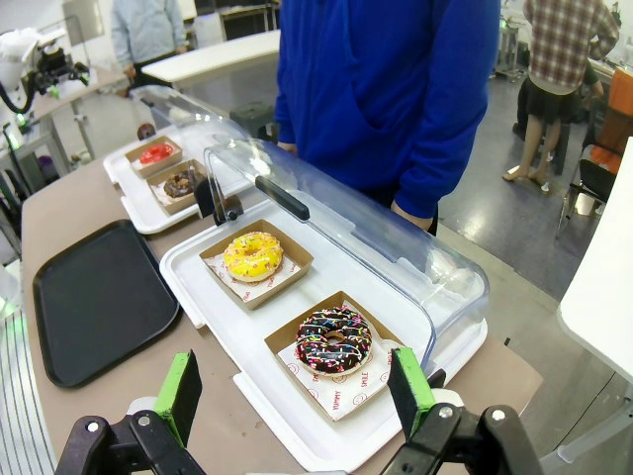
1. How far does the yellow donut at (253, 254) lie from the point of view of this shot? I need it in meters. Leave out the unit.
0.55
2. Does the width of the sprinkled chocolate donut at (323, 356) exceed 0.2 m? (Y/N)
N
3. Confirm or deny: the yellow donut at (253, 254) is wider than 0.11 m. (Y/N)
N
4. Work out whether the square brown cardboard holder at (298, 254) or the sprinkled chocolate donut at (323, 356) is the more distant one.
square brown cardboard holder
